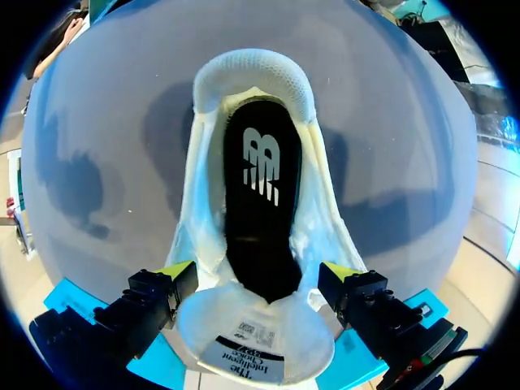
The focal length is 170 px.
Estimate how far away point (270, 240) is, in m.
0.14
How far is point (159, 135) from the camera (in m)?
0.15
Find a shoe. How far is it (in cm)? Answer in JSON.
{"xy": [261, 223], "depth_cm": 14.3}
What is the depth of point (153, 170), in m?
0.16
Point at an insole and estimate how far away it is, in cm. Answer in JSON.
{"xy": [262, 144], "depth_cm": 12.3}
